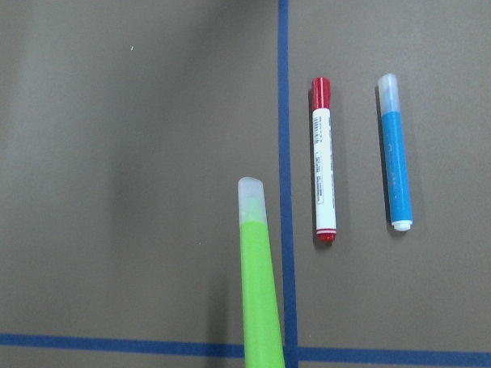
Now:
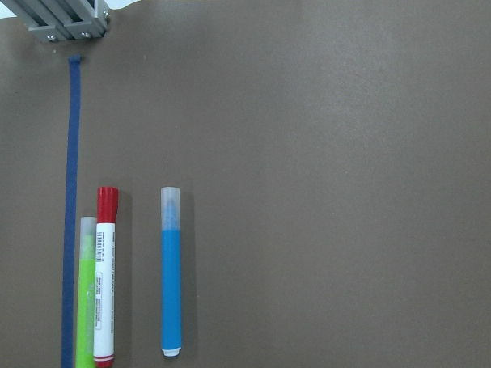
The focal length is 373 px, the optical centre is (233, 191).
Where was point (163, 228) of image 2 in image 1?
[386, 111]
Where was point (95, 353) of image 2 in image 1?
[318, 225]
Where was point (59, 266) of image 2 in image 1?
[272, 152]
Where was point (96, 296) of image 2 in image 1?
[317, 173]
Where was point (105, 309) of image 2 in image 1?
[326, 185]
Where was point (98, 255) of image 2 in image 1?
[316, 137]
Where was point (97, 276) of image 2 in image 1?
[316, 155]
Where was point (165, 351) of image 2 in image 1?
[395, 225]
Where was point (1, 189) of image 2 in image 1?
[213, 88]
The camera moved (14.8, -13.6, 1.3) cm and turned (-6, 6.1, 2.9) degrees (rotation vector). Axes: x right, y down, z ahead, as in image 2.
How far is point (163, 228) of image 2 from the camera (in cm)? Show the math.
Match in image 1: (386, 111)
Lens distortion: small
With the camera's turn undone = (386, 111) rotated by (6, -6.1, -2.9) degrees = (340, 66)
Shift in x = 340 - 163 = 177 px
Pixels from centre = 340 - 233 = 107 px
Depth = (focal length * move right - pixels from centre * move ahead) / shift = (373 * 14.8 - 107 * 1.3) / 177 = (5520.4 - 139.1) / 177 = 5381.3 / 177 = 30.4 cm
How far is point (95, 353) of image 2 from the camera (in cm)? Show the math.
Match in image 1: (318, 225)
Lens distortion: small
With the camera's turn undone = (318, 225) rotated by (6, -6.1, -2.9) degrees = (277, 182)
Shift in x = 277 - 95 = 182 px
Pixels from centre = 277 - 233 = 44 px
Depth = (focal length * move right - pixels from centre * move ahead) / shift = (373 * 14.8 - 44 * 1.3) / 182 = (5520.4 - 57.2) / 182 = 5463.2 / 182 = 30.0 cm
